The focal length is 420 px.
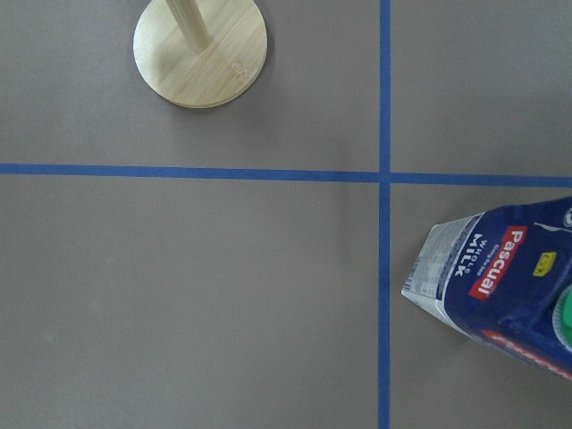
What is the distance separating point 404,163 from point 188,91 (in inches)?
8.27

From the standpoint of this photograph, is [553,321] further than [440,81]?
No

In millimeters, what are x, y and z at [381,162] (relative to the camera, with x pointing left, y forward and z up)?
(-87, 382, 50)

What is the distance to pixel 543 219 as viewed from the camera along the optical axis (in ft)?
0.677

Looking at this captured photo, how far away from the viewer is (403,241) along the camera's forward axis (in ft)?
1.227

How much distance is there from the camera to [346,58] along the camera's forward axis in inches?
15.52

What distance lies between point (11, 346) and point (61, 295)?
2.54 inches

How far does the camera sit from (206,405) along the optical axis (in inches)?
14.39

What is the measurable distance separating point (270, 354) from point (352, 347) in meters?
0.073

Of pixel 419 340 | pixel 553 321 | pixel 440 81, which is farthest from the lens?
pixel 440 81

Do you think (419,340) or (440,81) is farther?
(440,81)

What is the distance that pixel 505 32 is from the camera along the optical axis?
0.391 meters

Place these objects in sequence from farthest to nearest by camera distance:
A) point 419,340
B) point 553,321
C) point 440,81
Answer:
point 440,81 → point 419,340 → point 553,321

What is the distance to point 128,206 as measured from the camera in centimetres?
38.7

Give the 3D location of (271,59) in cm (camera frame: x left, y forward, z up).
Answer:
(1.4, 39.7, 15.1)

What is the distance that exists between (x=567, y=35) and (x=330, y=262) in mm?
309

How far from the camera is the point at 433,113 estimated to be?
1.264 ft

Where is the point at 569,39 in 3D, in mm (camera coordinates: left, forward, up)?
(-266, 387, 167)

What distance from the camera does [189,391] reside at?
367 mm

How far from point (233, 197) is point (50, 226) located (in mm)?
174

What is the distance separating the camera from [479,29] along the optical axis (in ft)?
1.286
